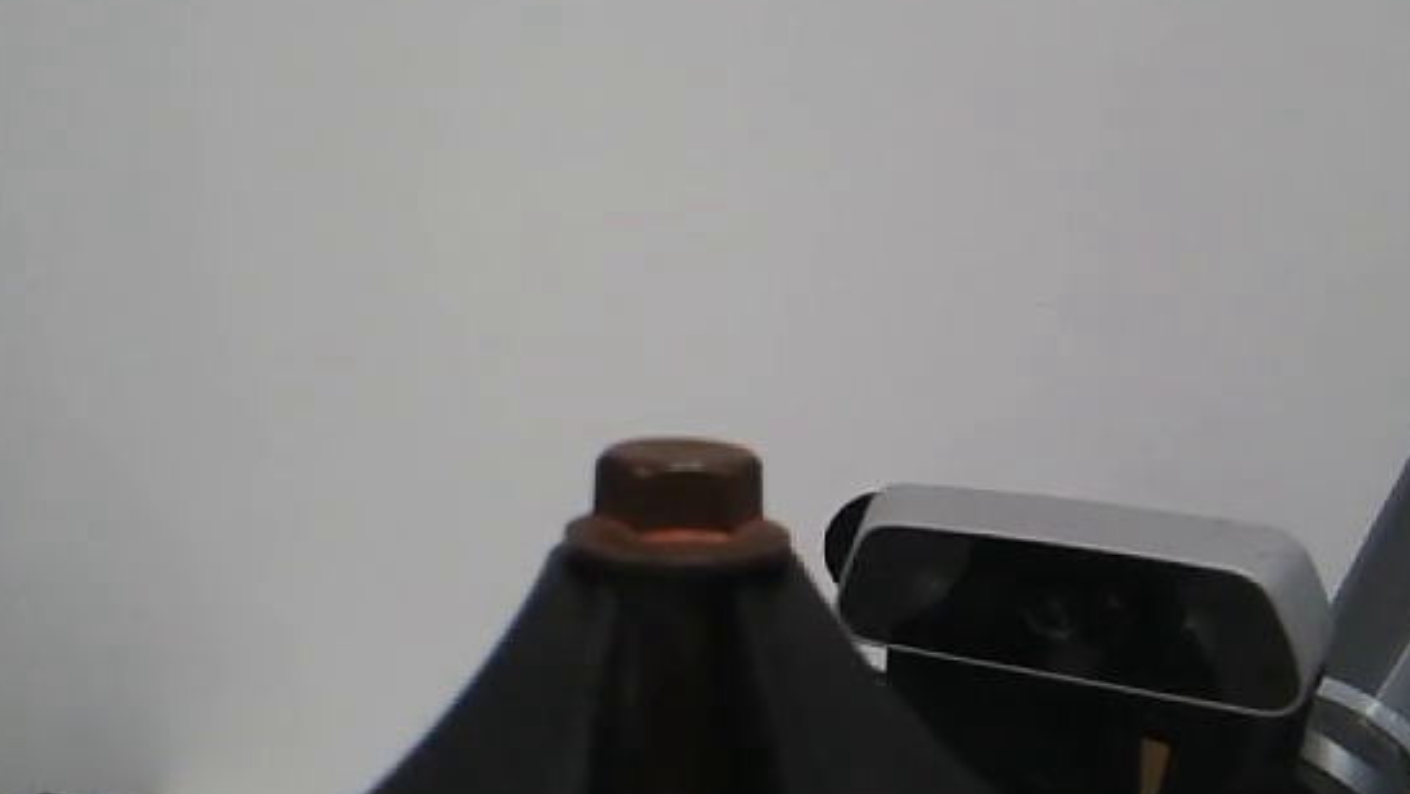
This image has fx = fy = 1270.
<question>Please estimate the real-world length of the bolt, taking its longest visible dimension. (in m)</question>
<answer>0.014 m</answer>
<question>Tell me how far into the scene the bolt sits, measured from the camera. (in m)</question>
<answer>0.107 m</answer>
